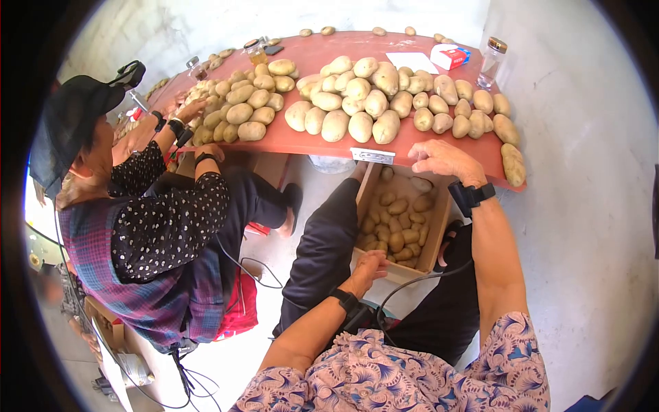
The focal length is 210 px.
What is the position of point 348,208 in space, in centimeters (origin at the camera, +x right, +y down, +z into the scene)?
(0.0, -1.1, 55.0)

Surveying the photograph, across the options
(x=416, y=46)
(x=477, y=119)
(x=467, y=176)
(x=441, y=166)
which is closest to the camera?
(x=467, y=176)

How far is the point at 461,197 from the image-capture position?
339mm

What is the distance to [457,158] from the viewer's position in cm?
30.9

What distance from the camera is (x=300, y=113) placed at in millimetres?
482

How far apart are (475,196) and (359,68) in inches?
14.23

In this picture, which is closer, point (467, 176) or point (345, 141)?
point (467, 176)

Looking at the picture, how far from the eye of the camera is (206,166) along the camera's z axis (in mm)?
419

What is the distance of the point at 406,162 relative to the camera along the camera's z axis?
0.47 meters

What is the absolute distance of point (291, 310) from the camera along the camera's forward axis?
1.311 ft

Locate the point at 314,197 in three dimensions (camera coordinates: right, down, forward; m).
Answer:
(-0.140, -0.064, 0.869)

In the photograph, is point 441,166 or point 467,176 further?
point 441,166

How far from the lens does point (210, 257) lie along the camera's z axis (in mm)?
386

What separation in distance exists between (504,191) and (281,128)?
714 mm

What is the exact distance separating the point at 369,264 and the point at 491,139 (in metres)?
0.47

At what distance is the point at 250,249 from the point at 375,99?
76.4 cm

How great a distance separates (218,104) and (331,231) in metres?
0.57

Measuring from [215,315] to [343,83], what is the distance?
629 millimetres

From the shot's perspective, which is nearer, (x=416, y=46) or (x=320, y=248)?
(x=320, y=248)

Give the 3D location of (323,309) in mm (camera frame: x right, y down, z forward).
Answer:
(-46, 177, 358)

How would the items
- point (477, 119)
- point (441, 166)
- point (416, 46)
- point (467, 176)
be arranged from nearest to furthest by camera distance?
1. point (467, 176)
2. point (441, 166)
3. point (477, 119)
4. point (416, 46)

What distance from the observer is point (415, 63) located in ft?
1.92

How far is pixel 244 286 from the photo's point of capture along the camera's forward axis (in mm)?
563
